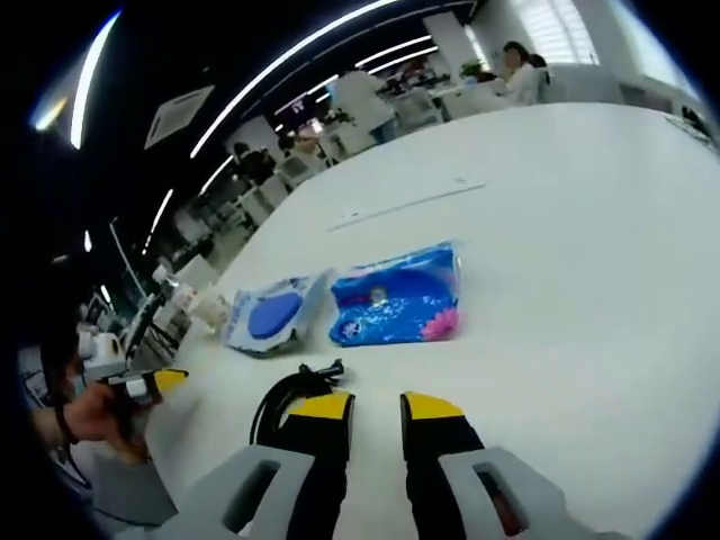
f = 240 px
Depth-wise, of the surface at (512,410) and the surface at (339,417), the nearer is the surface at (339,417).
In camera coordinates, the surface at (468,140) has a depth of 47.8 centimetres.
Measured from the camera, the farther of the surface at (388,430) and the surface at (416,164) is the surface at (416,164).
Depth comparison of the surface at (320,315) and the surface at (444,185): the farther is the surface at (444,185).
